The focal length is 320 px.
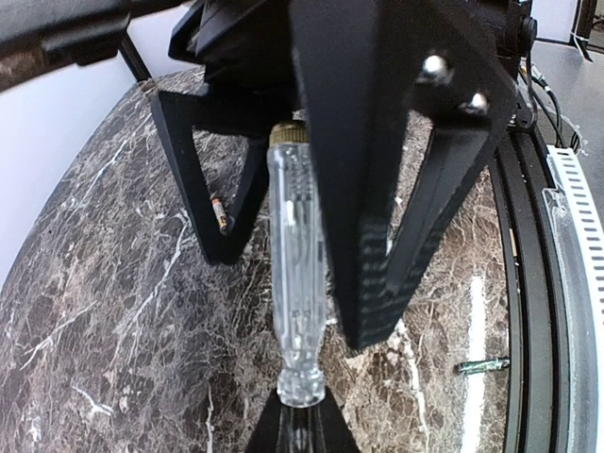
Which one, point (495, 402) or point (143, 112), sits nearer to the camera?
point (495, 402)

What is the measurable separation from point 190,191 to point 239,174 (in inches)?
10.38

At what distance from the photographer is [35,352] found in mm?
306

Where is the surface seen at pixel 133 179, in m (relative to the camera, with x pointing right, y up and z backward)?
(-0.239, 0.071, -0.438)

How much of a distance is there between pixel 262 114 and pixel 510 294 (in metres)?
0.242

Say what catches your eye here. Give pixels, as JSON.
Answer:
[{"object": "white slotted strip", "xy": [580, 236]}, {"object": "small battery", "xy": [220, 215]}]

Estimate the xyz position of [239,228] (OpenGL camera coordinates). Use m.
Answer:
(-0.025, -0.001, -0.144)

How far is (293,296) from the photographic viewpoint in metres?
0.088

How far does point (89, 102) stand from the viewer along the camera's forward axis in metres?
0.591

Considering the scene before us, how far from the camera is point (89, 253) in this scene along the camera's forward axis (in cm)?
37.6

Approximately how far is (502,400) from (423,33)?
10.12 inches

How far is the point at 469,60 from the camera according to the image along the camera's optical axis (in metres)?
0.053

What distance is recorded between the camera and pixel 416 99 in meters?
0.064

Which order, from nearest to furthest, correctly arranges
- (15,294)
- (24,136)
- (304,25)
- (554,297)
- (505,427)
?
1. (304,25)
2. (505,427)
3. (554,297)
4. (15,294)
5. (24,136)

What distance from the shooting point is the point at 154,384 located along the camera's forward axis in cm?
25.9

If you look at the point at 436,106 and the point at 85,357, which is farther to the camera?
the point at 85,357

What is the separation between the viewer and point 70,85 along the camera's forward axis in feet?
1.757

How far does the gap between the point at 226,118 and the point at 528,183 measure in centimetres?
31.6
